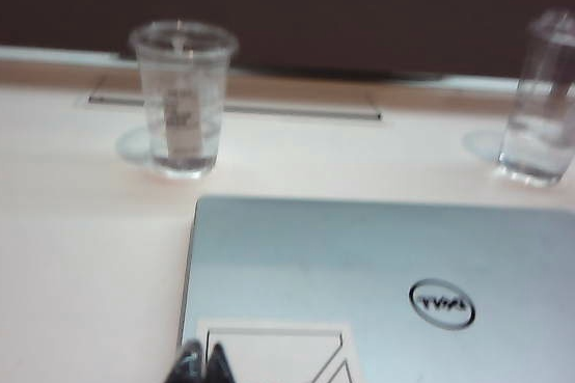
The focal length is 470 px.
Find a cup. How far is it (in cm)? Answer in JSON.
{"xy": [184, 56], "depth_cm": 38.5}
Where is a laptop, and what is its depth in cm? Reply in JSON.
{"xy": [454, 296], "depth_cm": 30.9}
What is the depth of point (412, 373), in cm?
25.7
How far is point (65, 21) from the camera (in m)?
0.66
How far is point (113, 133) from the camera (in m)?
0.52
